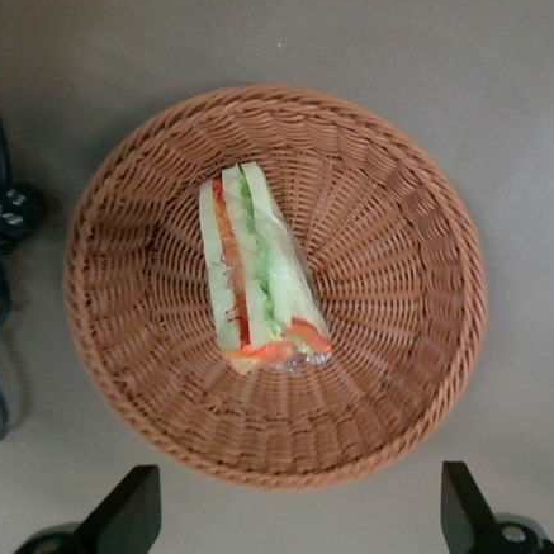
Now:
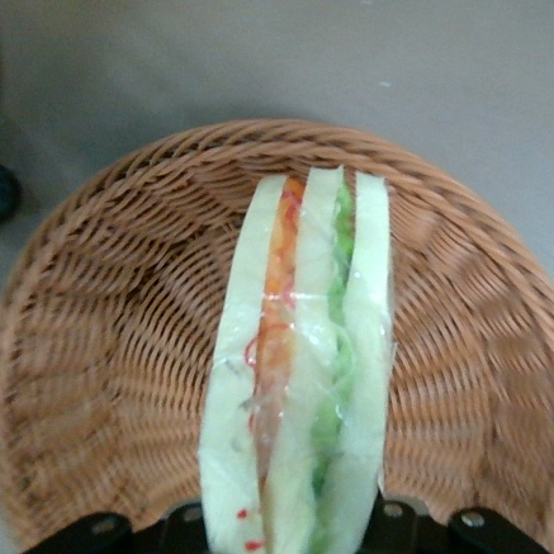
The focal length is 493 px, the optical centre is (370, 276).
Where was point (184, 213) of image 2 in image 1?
[168, 176]
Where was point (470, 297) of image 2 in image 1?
[378, 177]
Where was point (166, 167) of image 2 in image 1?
[148, 146]
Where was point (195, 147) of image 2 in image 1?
[163, 126]
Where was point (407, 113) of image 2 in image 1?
[301, 62]
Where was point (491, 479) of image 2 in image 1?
[430, 298]
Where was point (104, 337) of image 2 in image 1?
[140, 282]
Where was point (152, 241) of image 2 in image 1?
[152, 203]
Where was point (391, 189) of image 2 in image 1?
[300, 117]
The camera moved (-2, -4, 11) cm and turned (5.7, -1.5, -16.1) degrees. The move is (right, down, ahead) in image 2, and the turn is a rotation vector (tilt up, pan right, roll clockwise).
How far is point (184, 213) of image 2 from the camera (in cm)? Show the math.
Match in image 1: (168, 176)
Lens distortion: small
With the camera's turn undone = (168, 176) rotated by (-5.7, 1.5, 16.1) degrees = (214, 178)
Shift in y = 178 − 213 = -35 px
Pixels from centre = 178 − 276 = -98 px
Depth = (focal length × move down − pixels from centre × move ahead) / shift = (493 × (-4) − (-98) × 11) / (-35) = (-1972 − (-1078)) / (-35) = -894 / (-35) = 25.5 cm
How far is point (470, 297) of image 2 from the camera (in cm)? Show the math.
Match in image 1: (378, 177)
Lens distortion: small
With the camera's turn undone = (378, 177) rotated by (-5.7, 1.5, 16.1) degrees = (411, 234)
Shift in y = 234 − 297 = -63 px
Pixels from centre = 234 − 276 = -42 px
Depth = (focal length × move down − pixels from centre × move ahead) / shift = (493 × (-4) − (-42) × 11) / (-63) = (-1972 − (-462)) / (-63) = -1510 / (-63) = 24.0 cm
